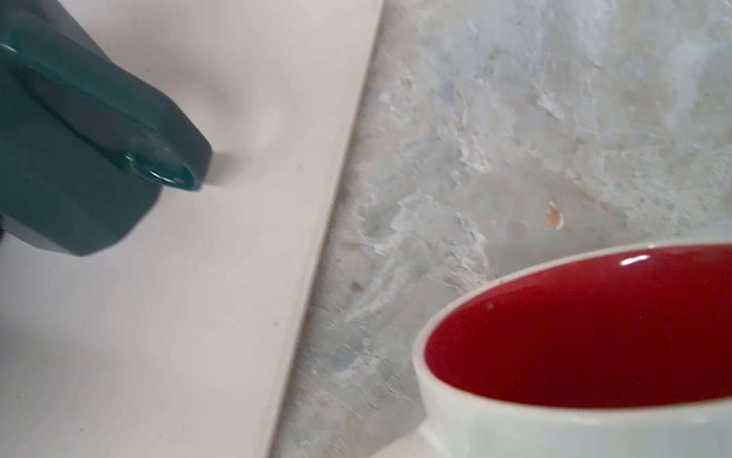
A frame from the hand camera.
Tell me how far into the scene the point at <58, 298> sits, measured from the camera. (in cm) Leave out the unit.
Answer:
20.7
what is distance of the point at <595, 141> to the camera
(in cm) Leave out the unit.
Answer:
21.8
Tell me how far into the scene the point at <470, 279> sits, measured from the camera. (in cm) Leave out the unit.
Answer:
19.7
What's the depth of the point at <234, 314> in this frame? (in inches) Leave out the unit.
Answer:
7.8
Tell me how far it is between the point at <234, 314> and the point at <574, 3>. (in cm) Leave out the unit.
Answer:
21.7
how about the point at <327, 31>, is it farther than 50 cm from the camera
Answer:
no
